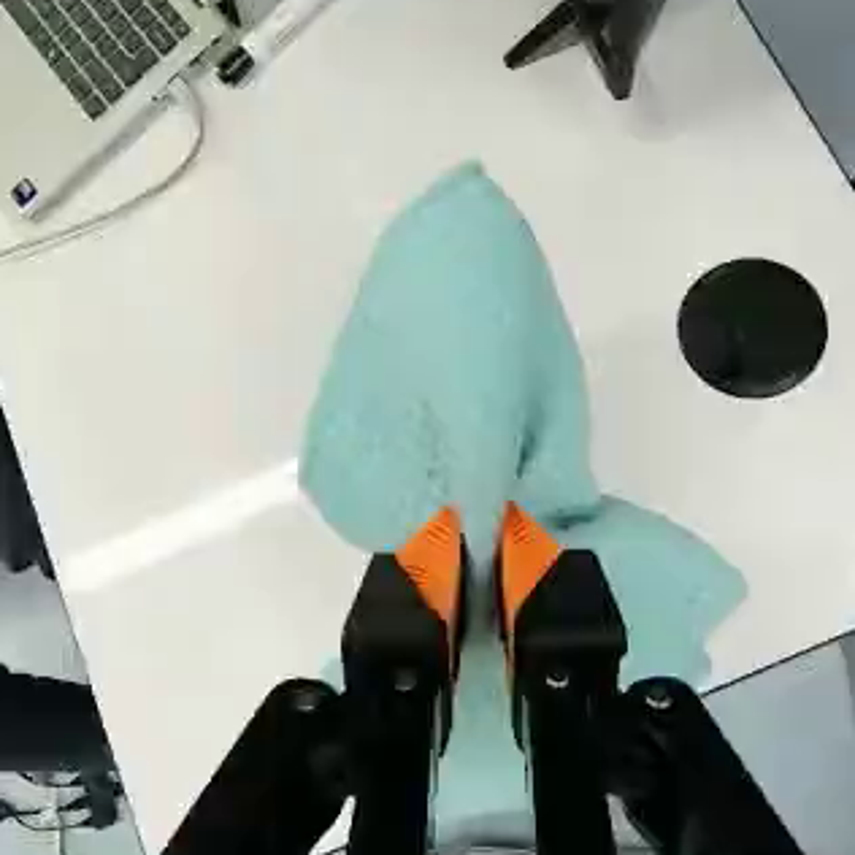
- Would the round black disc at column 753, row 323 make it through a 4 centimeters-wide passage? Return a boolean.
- false
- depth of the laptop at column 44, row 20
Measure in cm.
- The depth is 49.3 centimeters.
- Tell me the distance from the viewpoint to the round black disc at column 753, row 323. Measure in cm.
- Looks like 40.0 centimeters.
